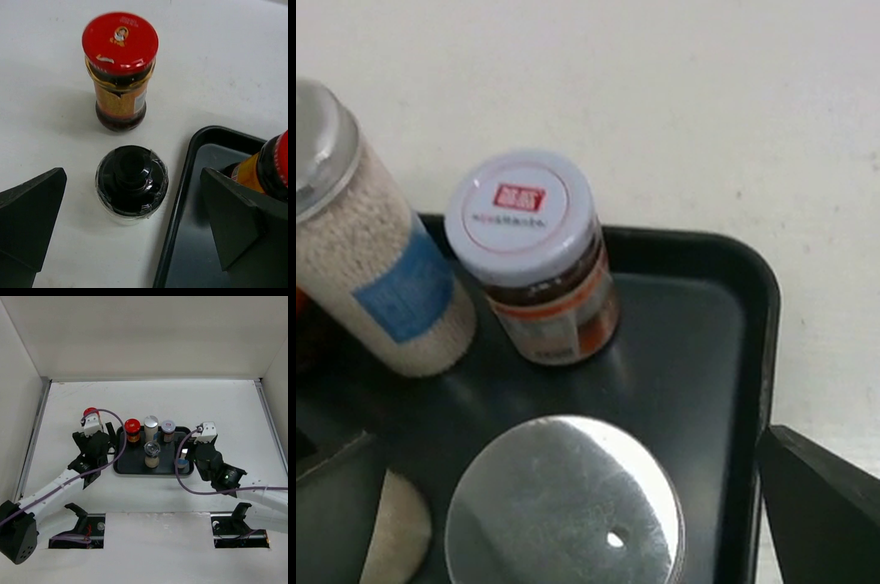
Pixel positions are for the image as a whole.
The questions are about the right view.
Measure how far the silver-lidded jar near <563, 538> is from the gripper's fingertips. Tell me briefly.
The gap between the jaw tips and the silver-lidded jar near <563, 538> is about 0.024 m.
